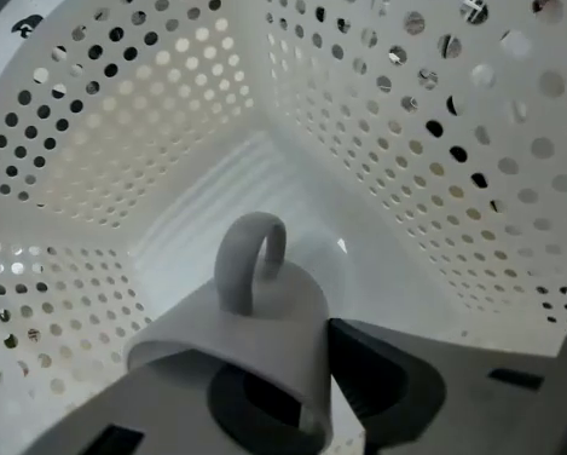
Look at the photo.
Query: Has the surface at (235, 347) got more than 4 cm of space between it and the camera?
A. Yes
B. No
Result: A.
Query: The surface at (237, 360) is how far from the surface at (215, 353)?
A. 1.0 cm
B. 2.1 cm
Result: A.
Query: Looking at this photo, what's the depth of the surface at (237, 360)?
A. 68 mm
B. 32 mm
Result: A.
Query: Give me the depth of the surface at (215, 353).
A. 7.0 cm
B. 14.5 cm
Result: A.
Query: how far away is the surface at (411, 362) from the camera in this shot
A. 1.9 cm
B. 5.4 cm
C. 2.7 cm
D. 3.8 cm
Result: B.
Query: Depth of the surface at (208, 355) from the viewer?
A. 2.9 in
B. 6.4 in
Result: A.
